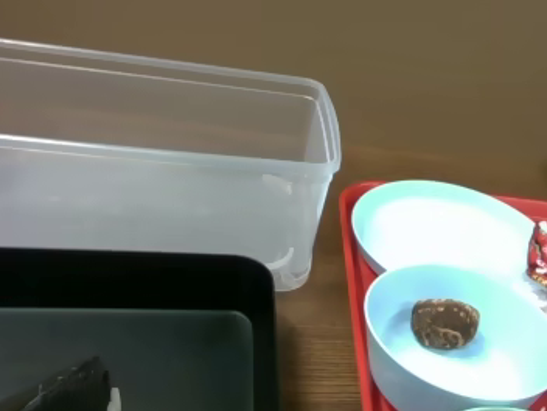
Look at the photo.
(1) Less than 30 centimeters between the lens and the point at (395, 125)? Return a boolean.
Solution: False
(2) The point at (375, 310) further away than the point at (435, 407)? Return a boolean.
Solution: True
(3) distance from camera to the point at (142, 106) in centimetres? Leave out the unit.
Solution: 48.7
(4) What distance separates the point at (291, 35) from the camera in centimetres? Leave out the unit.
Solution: 56.0
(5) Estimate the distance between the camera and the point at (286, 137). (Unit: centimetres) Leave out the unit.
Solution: 49.5
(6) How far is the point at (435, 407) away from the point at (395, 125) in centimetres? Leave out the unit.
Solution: 41.0
